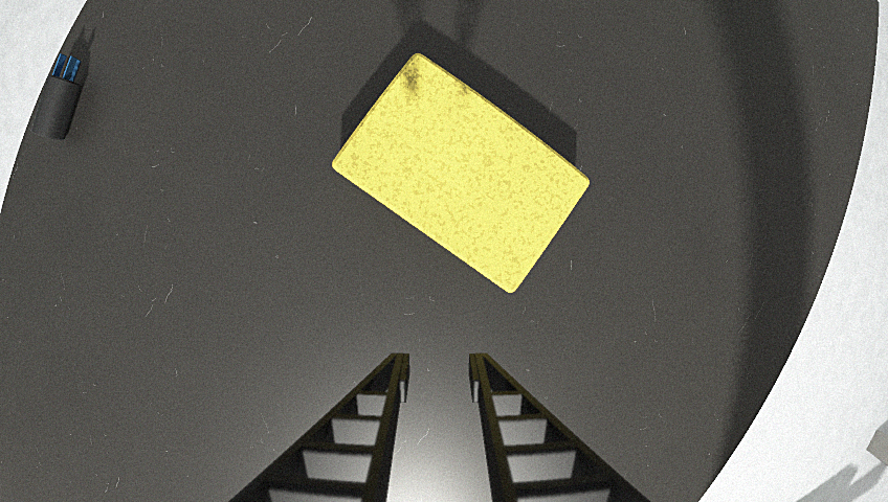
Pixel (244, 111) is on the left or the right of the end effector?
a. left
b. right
a.

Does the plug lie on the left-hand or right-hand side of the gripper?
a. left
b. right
a.

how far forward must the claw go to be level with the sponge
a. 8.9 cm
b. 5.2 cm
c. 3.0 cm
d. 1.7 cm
a.

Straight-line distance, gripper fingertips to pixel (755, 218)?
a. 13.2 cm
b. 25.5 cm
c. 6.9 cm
b.

